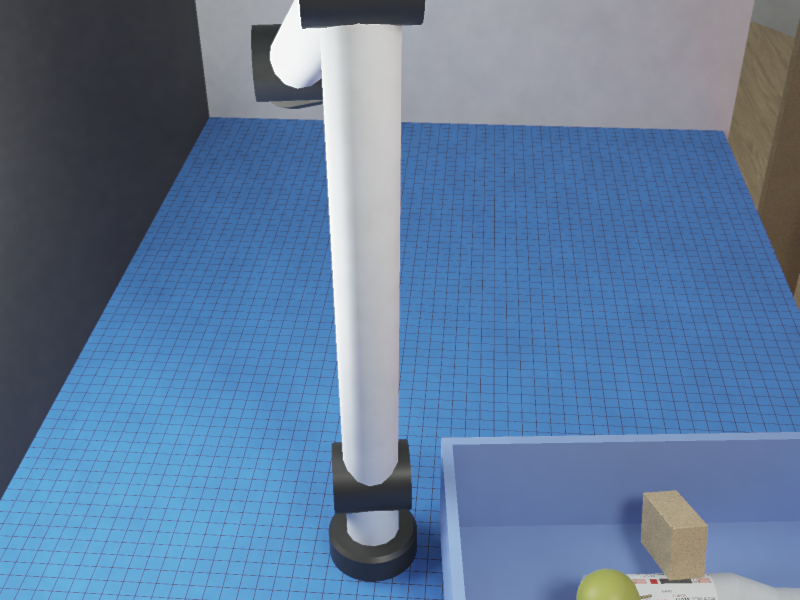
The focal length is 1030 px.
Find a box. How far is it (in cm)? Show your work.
Location: (674, 535)
Endpoints: (674, 490), (674, 579)
Span in pixels = 579 - 490 = 89 px
True span ≈ 8.8 cm
Distance = focal length × true span / span in pixels = 1030 × 8.8 / 89 = 101.8 cm
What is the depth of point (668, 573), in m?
0.94
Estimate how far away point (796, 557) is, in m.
1.04
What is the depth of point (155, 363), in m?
1.32
